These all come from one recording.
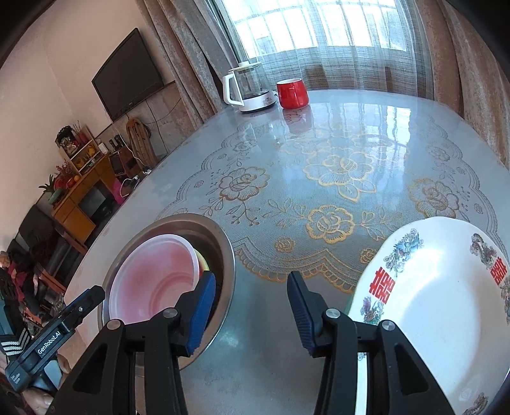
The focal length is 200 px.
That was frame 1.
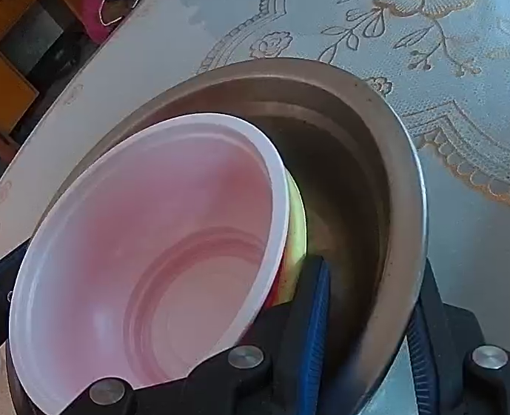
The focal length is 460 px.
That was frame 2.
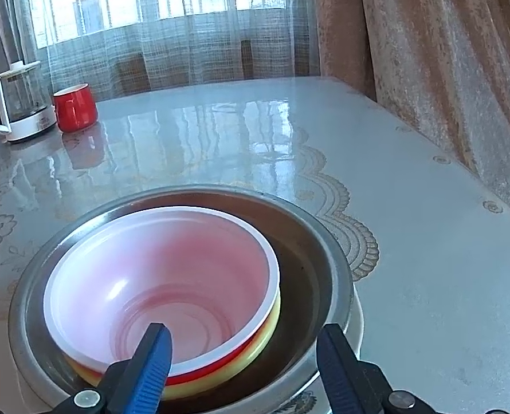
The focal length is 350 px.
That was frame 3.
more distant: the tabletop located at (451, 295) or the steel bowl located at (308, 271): tabletop
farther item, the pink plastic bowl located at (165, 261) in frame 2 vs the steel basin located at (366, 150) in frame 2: pink plastic bowl
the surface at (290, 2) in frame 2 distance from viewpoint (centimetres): 31.3
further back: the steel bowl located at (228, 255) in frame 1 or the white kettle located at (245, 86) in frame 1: white kettle
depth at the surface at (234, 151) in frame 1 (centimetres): 40.8
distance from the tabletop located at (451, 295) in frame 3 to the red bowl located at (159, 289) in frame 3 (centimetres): 21.6
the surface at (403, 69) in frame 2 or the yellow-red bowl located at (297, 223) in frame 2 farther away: surface at (403, 69) in frame 2
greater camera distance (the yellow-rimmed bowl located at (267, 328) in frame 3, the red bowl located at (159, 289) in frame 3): red bowl
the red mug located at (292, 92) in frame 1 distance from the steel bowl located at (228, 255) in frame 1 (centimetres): 51.4
